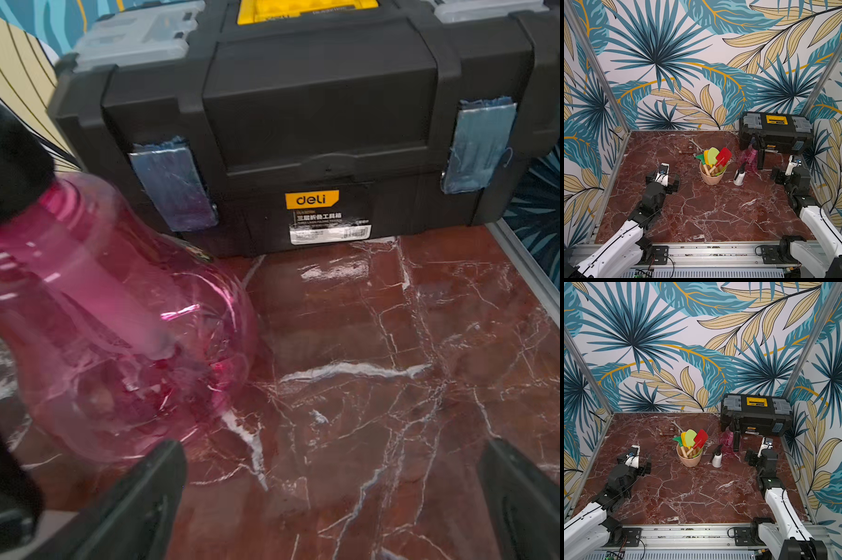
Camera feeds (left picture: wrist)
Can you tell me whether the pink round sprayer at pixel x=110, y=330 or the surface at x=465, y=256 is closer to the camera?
the pink round sprayer at pixel x=110, y=330

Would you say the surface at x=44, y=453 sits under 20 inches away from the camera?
yes

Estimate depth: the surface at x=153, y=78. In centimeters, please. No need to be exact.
24 centimeters

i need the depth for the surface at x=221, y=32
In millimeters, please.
260 millimeters

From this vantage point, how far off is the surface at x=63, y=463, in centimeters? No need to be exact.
28 centimeters

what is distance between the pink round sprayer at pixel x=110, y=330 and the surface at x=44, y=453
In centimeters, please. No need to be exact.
18 centimeters

